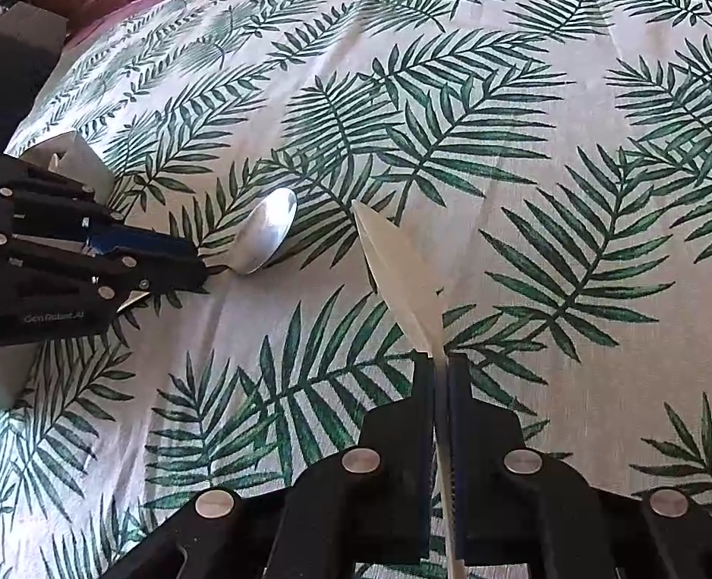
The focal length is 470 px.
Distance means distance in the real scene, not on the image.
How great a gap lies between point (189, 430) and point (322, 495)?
0.14 m

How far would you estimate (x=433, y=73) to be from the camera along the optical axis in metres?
0.27

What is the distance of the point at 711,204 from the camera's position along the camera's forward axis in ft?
0.53

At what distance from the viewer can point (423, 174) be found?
0.23 m

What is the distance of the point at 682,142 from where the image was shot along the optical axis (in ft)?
0.60

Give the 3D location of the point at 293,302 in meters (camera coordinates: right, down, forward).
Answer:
(-0.029, 0.006, 0.212)

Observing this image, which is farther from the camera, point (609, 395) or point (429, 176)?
point (429, 176)

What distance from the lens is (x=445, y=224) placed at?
0.21 m

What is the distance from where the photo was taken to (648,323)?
14.9cm

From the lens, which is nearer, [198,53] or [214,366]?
[214,366]

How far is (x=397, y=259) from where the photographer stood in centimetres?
14.9

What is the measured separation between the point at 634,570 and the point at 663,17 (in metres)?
0.34

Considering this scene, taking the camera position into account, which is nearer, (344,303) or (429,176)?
(344,303)

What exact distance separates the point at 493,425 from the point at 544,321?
0.09 m

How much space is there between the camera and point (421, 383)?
0.11 metres

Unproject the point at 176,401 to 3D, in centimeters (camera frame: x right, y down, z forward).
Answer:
(-8.6, 5.3, 20.7)

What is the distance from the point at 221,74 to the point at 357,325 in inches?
11.67
